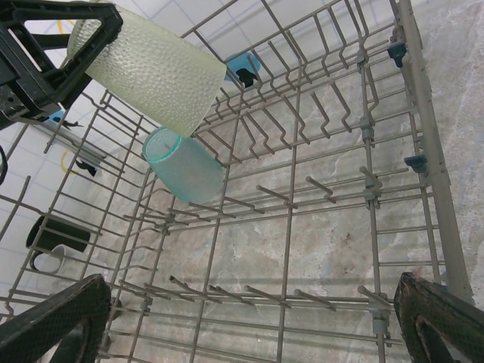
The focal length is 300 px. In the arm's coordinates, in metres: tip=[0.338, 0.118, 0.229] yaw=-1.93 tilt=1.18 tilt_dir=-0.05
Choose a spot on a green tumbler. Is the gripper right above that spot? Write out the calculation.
Green tumbler: at (151, 67)
Going straight down, the gripper lands at: (409, 353)
Error right in the picture ≈ -0.084 m
Error up in the picture ≈ 0.181 m
Picture right, in the arm's axes = (cos(yaw), sin(yaw)) = (cos(-1.93), sin(-1.93)) = (-0.352, -0.936)
Picture up, in the arm's axes = (-sin(yaw), cos(yaw)) = (0.936, -0.352)
Move = error right * picture right + error up * picture up = -0.084 * (-0.352, -0.936) + 0.181 * (0.936, -0.352) = (0.199, 0.015) m
Target = tip + move = (0.338, 0.118) + (0.199, 0.015) = (0.537, 0.133) m
Distance to move = sqrt(0.199^2 + 0.015^2) = 0.200 m
Lined up (within 0.02 m)? 0.200 >= 0.02, so no
